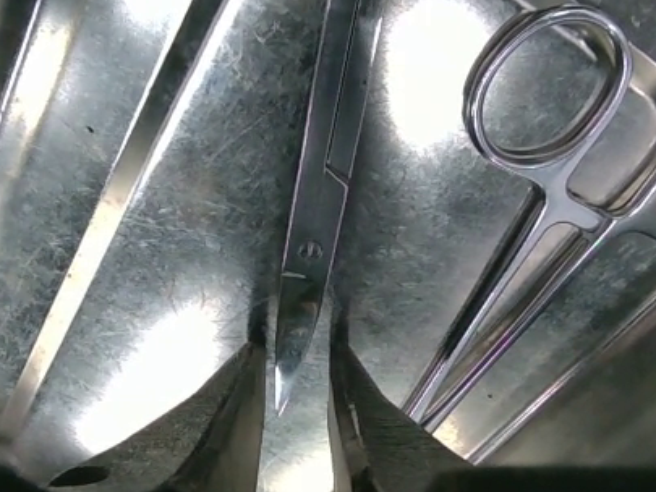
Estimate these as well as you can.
Operator: Find the distance between the spot at [146, 62] and the scissors at [321, 172].
Robot: 3.8 centimetres
Operator: Find the distance between the spot at [454, 415] and the spot at [109, 250].
Robot: 9.5 centimetres
Operator: Find the distance between the spot at [556, 347] and the spot at [38, 177].
Robot: 12.2 centimetres
Operator: Find the distance between the spot at [44, 138] and the spot at [400, 413].
Robot: 8.5 centimetres
Operator: how much further is the spot at [454, 415] than the scissors at [321, 172] from the cam
Robot: 3.6 centimetres
Operator: Is it the spot at [109, 250] or the spot at [400, 413] that's farther from the camera?
Robot: the spot at [109, 250]
Operator: Distance from camera to the spot at [38, 177]: does it exceed 7 centimetres? Reply YES or NO.
Robot: YES
Operator: When you look at this photo, can you tell me which of the two, the spot at [556, 347] or the spot at [44, 138], is positioned farther away from the camera that took it?
Robot: the spot at [556, 347]
